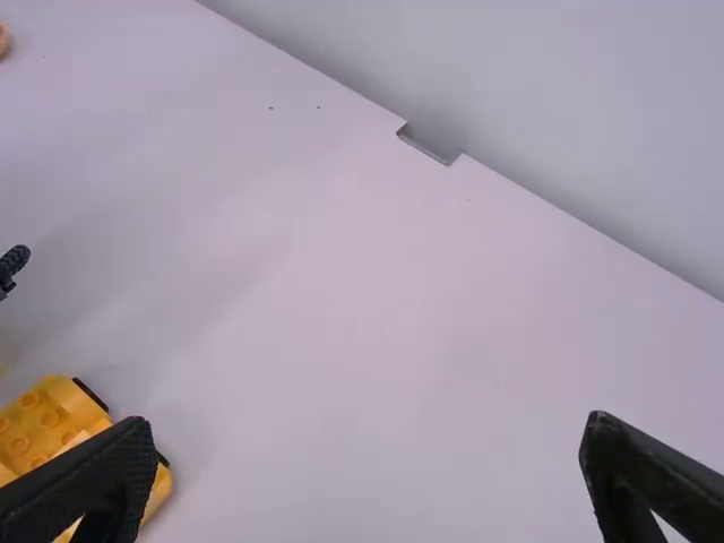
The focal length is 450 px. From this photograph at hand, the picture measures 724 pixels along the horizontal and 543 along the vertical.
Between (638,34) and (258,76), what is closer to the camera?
(638,34)

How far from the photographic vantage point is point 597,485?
88 millimetres

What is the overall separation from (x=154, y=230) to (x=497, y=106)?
12.76 inches

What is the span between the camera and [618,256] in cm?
40.7

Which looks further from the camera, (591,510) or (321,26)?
(321,26)

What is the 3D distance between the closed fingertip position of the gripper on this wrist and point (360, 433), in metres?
0.189

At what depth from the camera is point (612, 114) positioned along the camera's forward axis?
369 mm

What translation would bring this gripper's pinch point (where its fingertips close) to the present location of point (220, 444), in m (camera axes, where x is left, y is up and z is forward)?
(0.084, -0.062, 0.161)

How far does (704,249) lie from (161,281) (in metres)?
0.459

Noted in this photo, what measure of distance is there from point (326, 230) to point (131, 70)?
261mm

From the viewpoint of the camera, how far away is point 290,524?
0.785ft

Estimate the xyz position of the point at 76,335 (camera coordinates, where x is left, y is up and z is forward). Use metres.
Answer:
(0.179, -0.037, 0.275)

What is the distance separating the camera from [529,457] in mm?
285

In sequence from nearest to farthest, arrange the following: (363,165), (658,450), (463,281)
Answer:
(658,450) → (463,281) → (363,165)

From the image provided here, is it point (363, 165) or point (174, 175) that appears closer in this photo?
point (174, 175)

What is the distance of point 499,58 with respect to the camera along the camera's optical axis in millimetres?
391

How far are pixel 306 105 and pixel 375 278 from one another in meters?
0.213

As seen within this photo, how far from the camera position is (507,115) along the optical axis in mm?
422

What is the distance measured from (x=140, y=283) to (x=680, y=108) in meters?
0.422

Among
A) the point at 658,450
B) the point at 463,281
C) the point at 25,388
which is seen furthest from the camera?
the point at 463,281

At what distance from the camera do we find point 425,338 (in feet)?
1.047

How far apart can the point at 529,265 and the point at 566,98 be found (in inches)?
5.84

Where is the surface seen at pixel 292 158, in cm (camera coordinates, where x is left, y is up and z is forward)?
(6.4, 10.6, 39.8)

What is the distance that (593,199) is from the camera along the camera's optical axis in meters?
0.427

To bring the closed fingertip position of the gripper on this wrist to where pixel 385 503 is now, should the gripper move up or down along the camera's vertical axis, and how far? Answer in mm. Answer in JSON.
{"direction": "down", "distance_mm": 96}

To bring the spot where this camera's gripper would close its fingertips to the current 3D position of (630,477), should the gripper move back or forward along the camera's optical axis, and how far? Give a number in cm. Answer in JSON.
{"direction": "back", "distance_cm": 1.8}

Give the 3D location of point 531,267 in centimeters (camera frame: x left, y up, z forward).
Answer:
(-14.3, 0.8, 37.8)
